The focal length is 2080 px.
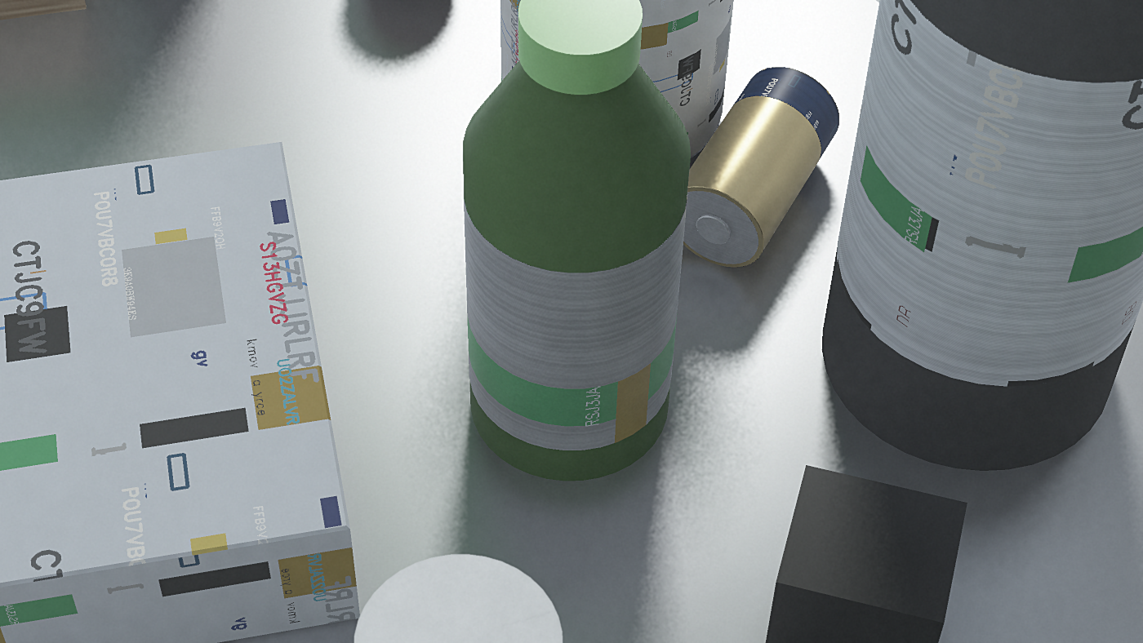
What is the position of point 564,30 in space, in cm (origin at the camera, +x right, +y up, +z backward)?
(-0.2, 7.0, -49.7)

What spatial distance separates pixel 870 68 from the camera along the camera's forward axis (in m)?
0.543

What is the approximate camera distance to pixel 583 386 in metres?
0.565

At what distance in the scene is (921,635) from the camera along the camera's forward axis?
52.6 cm

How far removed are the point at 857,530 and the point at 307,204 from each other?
0.739 ft

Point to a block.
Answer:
(865, 563)

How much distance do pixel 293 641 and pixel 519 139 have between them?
0.506 feet

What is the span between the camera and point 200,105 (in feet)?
2.281

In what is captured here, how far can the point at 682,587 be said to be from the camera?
0.577 metres

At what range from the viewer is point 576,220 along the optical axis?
517 millimetres

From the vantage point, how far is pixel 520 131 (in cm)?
51.4

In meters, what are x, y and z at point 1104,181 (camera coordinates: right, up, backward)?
(0.131, 0.035, -0.512)

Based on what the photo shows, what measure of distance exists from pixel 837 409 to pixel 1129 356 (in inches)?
3.68

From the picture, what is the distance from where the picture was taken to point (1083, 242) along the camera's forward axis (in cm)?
52.9

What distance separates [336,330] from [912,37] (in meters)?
0.213

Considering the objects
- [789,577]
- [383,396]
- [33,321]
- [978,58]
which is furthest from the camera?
[383,396]

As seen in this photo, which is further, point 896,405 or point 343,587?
point 896,405

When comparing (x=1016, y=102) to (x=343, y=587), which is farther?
(x=343, y=587)
